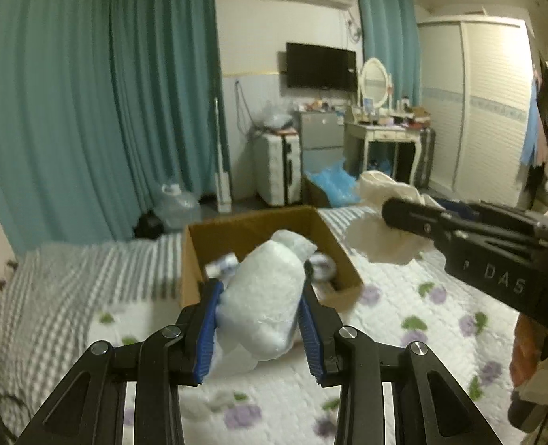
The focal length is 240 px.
What depth would a depth sensor at the camera report for the point at (408, 175)? Round it. Say it as you would aloud. Two hundred twenty-five centimetres
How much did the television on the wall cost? Can't tell from the photo.
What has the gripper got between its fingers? A white, plastic-looking bundle.
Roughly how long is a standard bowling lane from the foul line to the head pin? It is about 18 metres, or 60 feet, long.
Does the point at (102, 271) or the dressing table at (383, 137) sit farther from the camera? The dressing table
Does the camera see the flowered white quilt at (398, 307) from a shorter distance than the suitcase at (276, 169)? True or false? True
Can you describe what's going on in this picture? In a bedroom, a black gripper holds a white plastic-looking bundle above a bed with a flowered cover and an open cardboard box, while a second robotic arm or gripper reaches in from the right.
